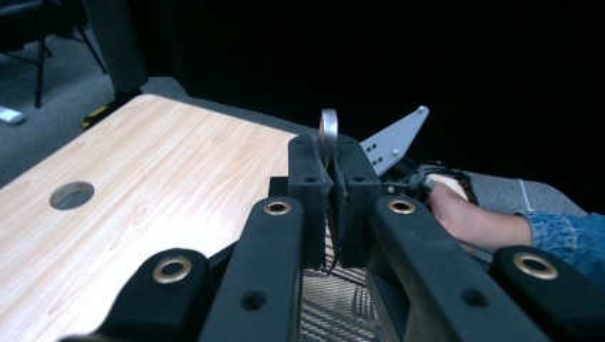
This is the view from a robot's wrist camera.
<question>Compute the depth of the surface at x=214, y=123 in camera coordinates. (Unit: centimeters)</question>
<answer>53.9 cm</answer>
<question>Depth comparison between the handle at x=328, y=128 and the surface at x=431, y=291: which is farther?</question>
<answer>the handle at x=328, y=128</answer>
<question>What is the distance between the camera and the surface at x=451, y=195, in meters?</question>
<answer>0.335 m</answer>
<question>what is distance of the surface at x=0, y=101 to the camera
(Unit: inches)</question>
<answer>61.4 in</answer>
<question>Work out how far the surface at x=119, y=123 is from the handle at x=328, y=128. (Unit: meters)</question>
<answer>0.523 m</answer>
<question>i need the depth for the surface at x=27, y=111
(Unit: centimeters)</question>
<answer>152.5 cm</answer>
